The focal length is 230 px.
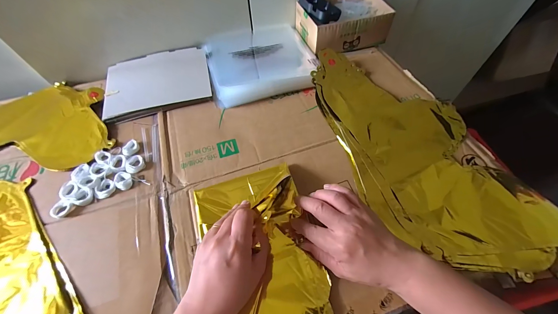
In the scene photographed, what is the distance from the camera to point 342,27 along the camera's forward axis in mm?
496

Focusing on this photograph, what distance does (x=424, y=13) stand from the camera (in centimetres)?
102.9

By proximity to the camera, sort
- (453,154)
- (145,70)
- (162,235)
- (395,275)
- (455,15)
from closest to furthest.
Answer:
1. (395,275)
2. (162,235)
3. (453,154)
4. (145,70)
5. (455,15)

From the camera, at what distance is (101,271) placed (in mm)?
308

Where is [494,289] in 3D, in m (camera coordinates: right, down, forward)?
(0.578, 0.354, 0.629)

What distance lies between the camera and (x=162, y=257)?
0.315 m

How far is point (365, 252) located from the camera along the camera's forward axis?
25.3cm

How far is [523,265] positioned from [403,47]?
114.1cm

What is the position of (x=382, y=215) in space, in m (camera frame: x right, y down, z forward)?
(0.147, 0.083, 0.333)

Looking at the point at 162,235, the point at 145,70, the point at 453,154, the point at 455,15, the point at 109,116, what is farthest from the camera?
the point at 455,15

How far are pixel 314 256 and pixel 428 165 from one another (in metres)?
0.238

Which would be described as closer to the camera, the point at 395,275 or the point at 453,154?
the point at 395,275

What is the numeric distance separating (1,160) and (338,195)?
583 millimetres

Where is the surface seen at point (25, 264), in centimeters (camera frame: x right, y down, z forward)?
(-33.4, 14.1, 30.9)

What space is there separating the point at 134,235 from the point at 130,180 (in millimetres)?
92

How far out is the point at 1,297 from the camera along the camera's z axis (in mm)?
288

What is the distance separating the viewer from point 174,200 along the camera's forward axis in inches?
14.07

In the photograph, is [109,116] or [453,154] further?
[109,116]

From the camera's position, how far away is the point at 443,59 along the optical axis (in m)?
1.084

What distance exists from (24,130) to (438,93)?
148.5 centimetres

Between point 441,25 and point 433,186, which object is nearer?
point 433,186

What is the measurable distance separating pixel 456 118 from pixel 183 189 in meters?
0.487

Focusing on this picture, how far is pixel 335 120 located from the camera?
1.399ft
